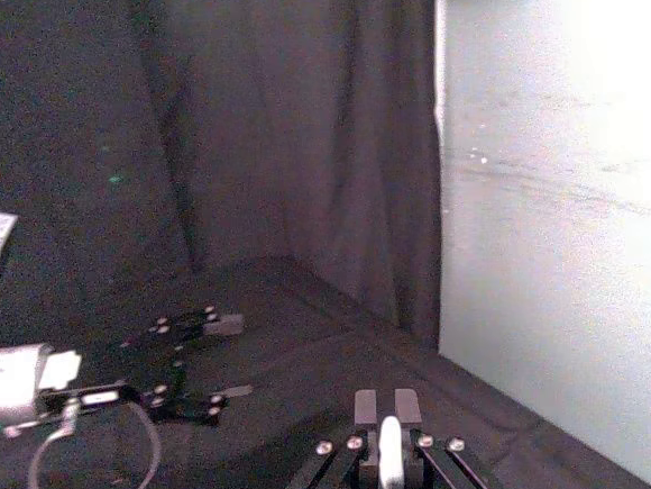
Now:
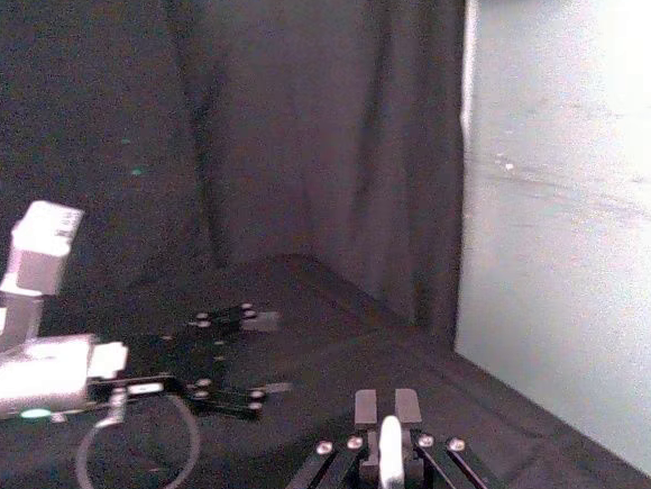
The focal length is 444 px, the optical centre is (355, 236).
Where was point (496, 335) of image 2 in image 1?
[480, 331]
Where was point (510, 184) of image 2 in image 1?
[485, 178]
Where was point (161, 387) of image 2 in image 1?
[116, 395]
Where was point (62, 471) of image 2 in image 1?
[19, 487]
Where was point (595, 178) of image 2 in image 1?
[568, 168]
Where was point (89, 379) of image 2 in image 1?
[39, 390]
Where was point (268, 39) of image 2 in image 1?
[235, 41]
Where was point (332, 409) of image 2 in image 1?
[303, 412]
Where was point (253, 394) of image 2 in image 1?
[213, 398]
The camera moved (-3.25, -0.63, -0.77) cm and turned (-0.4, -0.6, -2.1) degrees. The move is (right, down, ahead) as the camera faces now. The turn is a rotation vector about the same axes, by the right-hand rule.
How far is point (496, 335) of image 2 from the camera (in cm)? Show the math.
Match in image 1: (480, 331)
Lens distortion: small
With the camera's turn undone = (480, 331) rotated by (0.4, 0.6, 2.1) degrees = (481, 333)
Disparity in x = 481 - 496 = -15 px
Pixels from centre = 481 - 355 = 126 px
Depth = (focal length * move right - pixels from centre * move ahead) / disparity = (444 * (-3.25) - 126 * (-0.77)) / (-15) = (-1443 - (-97.02)) / (-15) = -1345.98 / (-15) = 89.7 cm
